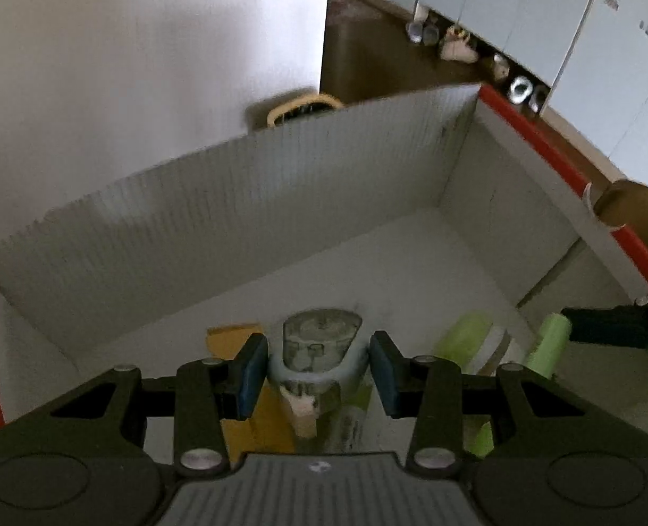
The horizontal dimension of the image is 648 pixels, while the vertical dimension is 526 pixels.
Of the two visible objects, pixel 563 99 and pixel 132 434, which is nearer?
pixel 132 434

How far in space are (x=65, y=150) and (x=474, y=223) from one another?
3.054ft

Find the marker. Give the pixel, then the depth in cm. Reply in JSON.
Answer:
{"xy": [548, 342], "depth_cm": 15.3}

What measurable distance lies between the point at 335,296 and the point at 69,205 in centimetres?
15.5

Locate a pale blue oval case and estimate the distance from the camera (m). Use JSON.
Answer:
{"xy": [317, 345], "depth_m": 0.132}

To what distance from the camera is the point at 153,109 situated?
0.863 metres

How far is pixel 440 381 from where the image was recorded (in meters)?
0.088

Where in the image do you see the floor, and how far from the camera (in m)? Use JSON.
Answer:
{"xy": [380, 48], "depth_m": 1.858}

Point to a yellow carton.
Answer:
(234, 336)

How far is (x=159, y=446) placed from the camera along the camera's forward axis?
179mm

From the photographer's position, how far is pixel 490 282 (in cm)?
25.1

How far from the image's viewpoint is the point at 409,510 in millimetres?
47

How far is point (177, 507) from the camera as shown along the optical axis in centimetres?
4.6

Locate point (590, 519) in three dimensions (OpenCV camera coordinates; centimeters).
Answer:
(3.7, 3.7, 3.8)

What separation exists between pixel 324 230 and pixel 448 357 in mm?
102

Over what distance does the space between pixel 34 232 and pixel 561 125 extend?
1986 millimetres

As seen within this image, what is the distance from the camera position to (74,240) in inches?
5.45

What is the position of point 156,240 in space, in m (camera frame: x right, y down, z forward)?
(-0.075, -0.010, 0.166)

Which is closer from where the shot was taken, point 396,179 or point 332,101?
point 396,179

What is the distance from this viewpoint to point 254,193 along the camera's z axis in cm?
17.9

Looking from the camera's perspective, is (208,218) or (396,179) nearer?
(208,218)
